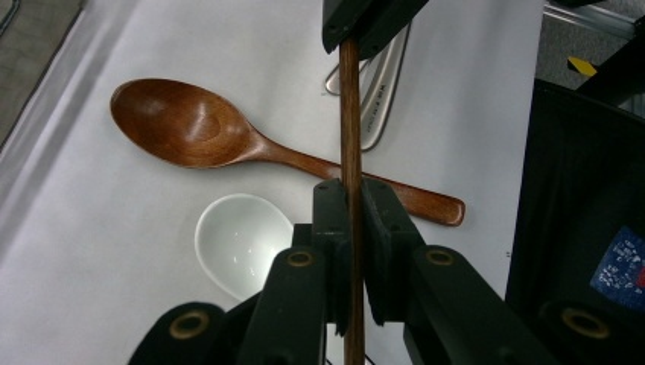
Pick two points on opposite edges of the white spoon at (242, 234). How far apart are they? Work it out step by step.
Physical size: about 4.2 cm
Endpoints: (212, 281), (265, 199)
Apparent size = sqrt((265 - 212)^2 + (281 - 199)^2) = 98 px
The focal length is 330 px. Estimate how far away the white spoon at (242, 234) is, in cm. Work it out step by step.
Depth = focal length * physical size / apparent size = 330 * 4.2 / 98 = 14.1 cm
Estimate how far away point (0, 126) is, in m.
0.15
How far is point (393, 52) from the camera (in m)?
0.19
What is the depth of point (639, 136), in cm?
25.6
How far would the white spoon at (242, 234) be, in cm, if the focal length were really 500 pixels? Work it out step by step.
Depth = focal length * physical size / apparent size = 500 * 4.2 / 98 = 21.4 cm
